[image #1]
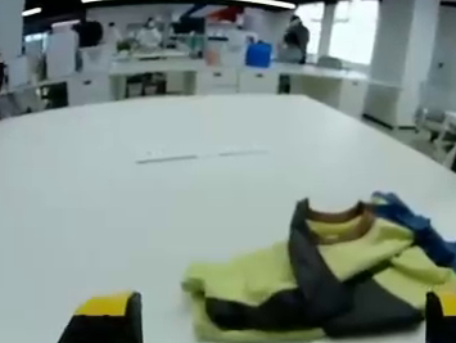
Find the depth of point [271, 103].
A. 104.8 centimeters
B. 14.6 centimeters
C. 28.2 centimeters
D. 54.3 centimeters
A

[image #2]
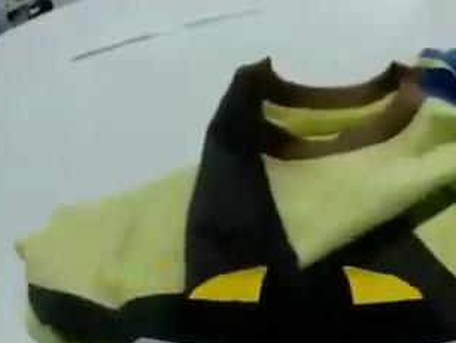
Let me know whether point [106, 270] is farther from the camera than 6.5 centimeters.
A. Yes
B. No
A

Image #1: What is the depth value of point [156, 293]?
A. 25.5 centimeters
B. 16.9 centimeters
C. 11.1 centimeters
A

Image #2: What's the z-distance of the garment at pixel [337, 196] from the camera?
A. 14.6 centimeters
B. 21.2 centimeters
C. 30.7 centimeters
A

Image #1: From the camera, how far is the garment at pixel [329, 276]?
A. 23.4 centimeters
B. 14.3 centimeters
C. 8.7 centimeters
A

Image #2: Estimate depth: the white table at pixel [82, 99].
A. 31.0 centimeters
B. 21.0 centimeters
A

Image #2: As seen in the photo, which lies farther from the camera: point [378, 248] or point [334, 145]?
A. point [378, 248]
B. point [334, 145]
B

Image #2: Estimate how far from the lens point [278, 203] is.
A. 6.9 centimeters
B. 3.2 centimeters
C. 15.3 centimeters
C

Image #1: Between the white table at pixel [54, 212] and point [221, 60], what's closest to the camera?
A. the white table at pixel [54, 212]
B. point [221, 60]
A

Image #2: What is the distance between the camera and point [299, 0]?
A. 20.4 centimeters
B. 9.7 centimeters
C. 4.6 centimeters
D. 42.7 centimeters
D

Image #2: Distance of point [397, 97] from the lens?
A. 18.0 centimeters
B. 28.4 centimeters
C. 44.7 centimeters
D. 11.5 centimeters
A

